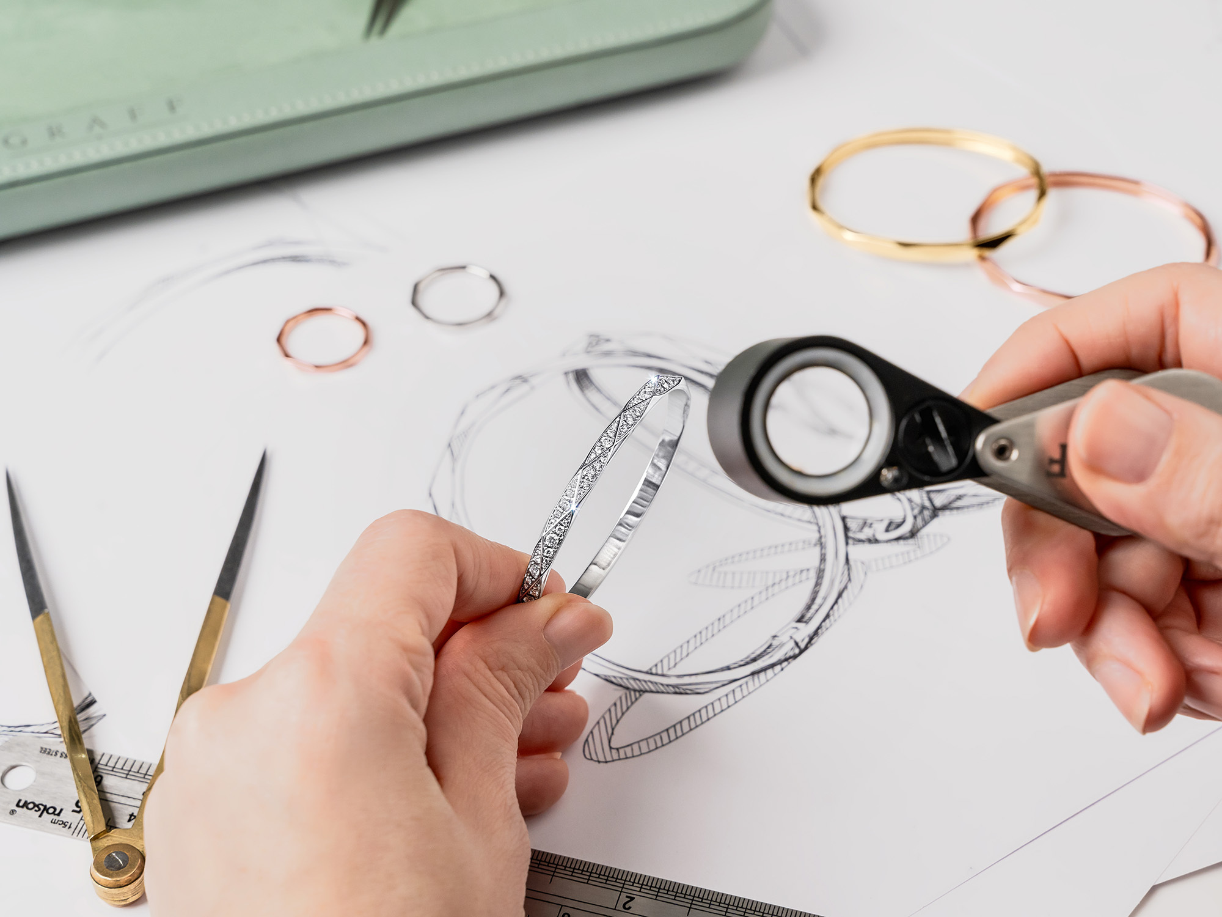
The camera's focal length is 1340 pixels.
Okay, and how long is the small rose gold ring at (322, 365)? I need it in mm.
~22 mm

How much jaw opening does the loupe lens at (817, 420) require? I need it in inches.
~0.9 in

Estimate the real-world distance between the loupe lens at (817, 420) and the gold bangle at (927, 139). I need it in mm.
~103 mm

